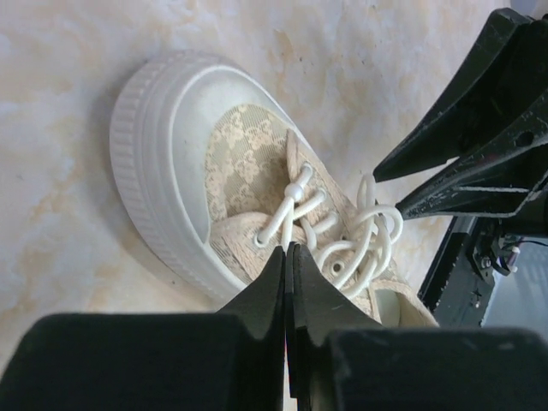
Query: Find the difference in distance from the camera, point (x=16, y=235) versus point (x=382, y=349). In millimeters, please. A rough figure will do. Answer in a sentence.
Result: My estimate is 127 mm.
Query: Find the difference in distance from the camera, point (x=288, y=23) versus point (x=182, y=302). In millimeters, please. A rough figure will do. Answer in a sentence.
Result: My estimate is 42 mm.
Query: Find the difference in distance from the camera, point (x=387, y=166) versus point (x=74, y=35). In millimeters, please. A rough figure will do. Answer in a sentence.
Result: My estimate is 66 mm.
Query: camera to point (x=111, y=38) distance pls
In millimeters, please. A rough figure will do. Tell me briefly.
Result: Roughly 184 mm.
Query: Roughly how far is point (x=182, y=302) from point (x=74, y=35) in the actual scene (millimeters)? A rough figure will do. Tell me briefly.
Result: Best guess: 145 mm.
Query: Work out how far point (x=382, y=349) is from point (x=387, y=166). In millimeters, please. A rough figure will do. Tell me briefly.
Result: 218 mm or so.
